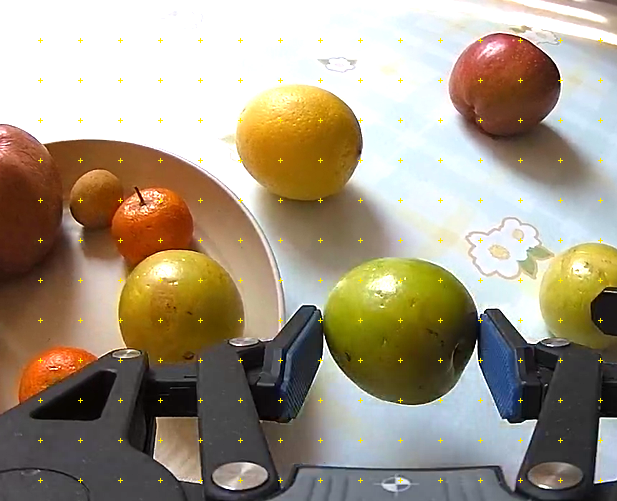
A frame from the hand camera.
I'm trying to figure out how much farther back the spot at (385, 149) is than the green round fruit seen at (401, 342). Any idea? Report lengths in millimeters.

160

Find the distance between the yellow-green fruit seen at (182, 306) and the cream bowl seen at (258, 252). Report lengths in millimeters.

52

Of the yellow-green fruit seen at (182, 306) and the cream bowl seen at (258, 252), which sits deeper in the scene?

cream bowl

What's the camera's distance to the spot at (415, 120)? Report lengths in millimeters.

320

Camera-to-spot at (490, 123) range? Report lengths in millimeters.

299

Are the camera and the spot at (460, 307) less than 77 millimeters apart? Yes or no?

No

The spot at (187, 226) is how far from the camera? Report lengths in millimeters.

227

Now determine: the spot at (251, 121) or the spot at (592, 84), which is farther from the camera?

spot at (592, 84)

